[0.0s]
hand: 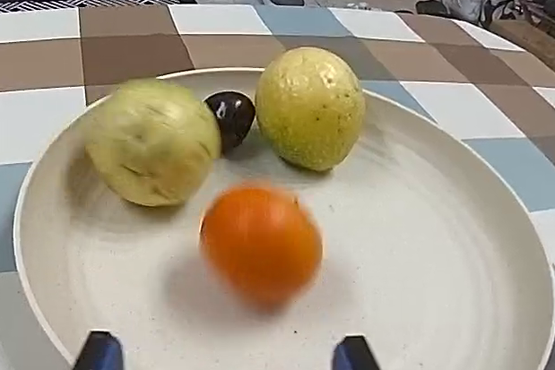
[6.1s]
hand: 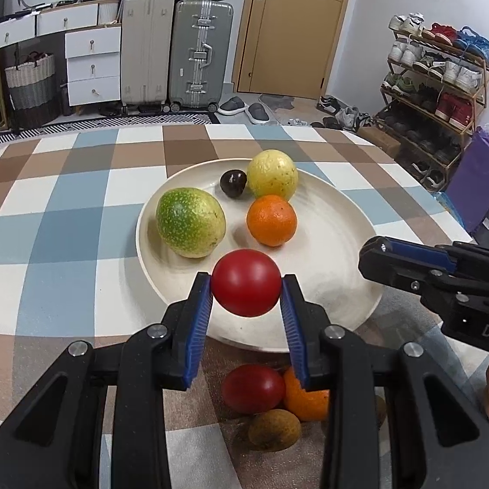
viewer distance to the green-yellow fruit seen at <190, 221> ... 20.0 cm
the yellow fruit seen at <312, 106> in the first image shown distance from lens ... 25.7 cm
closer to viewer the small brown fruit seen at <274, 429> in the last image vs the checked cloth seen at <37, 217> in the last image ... the small brown fruit
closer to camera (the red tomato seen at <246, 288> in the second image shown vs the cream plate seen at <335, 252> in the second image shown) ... the red tomato
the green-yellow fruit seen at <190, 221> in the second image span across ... 5.6 cm
